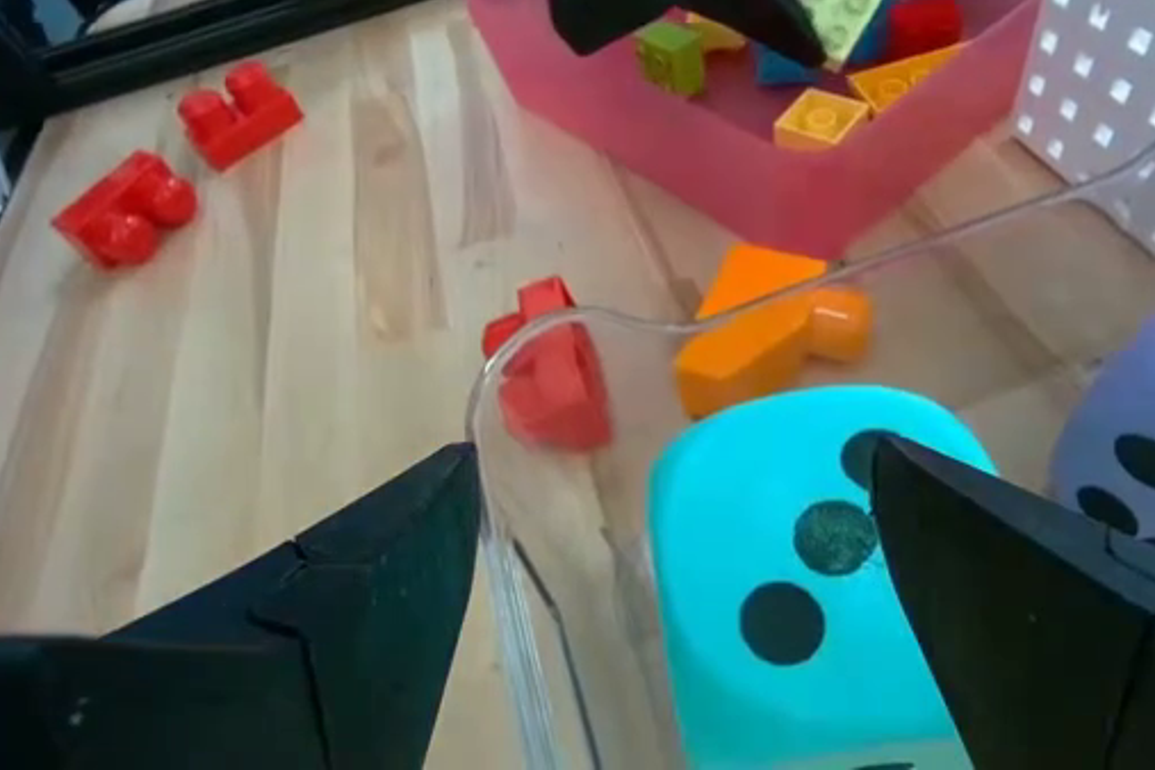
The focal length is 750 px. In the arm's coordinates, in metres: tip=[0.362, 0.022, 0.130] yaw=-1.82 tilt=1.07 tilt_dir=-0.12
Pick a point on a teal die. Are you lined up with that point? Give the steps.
Teal die: at (796, 664)
Going straight down, the gripper lands at: (741, 625)
Offset right in the picture ≈ 0.010 m
Offset up in the picture ≈ -0.008 m
Picture right, in the arm's axes = (cos(yaw), sin(yaw)) = (cos(-1.82), sin(-1.82)) = (-0.247, -0.969)
Picture up, in the arm's axes = (-sin(yaw), cos(yaw)) = (0.969, -0.247)
Move = offset right * picture right + offset up * picture up = 0.010 * (-0.247, -0.969) + (-0.008) * (0.969, -0.247) = (-0.010, -0.008) m
Goal = tip + move = (0.362, 0.022) + (-0.010, -0.008) = (0.352, 0.014) m
Length of the move = sqrt((-0.010)^2 + (-0.008)^2) = 0.013 m
Lined up (within 0.02 m)? 0.013 < 0.02, so yes
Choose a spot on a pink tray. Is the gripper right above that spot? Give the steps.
Pink tray: at (796, 201)
Going straight down, the gripper lands at: (741, 625)
Offset right in the picture ≈ 0.033 m
Offset up in the picture ≈ 0.178 m
Picture right, in the arm's axes = (cos(yaw), sin(yaw)) = (cos(-1.82), sin(-1.82)) = (-0.247, -0.969)
Picture up, in the arm's axes = (-sin(yaw), cos(yaw)) = (0.969, -0.247)
Move = offset right * picture right + offset up * picture up = 0.033 * (-0.247, -0.969) + 0.178 * (0.969, -0.247) = (0.164, -0.076) m
Goal = tip + move = (0.362, 0.022) + (0.164, -0.076) = (0.526, -0.054) m
Length of the move = sqrt(0.164^2 + (-0.076)^2) = 0.181 m
Lined up (within 0.02 m)? 0.181 >= 0.02, so no
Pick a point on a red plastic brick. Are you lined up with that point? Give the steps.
Red plastic brick: at (233, 128)
Going straight down, the gripper lands at: (741, 625)
Offset right in the picture ≈ -0.279 m
Offset up in the picture ≈ 0.334 m
Picture right, in the arm's axes = (cos(yaw), sin(yaw)) = (cos(-1.82), sin(-1.82)) = (-0.247, -0.969)
Picture up, in the arm's axes = (-sin(yaw), cos(yaw)) = (0.969, -0.247)
Move = offset right * picture right + offset up * picture up = -0.279 * (-0.247, -0.969) + 0.334 * (0.969, -0.247) = (0.393, 0.188) m
Goal = tip + move = (0.362, 0.022) + (0.393, 0.188) = (0.755, 0.210) m
Length of the move = sqrt(0.393^2 + 0.188^2) = 0.436 m
Lined up (within 0.02 m)? 0.436 >= 0.02, so no
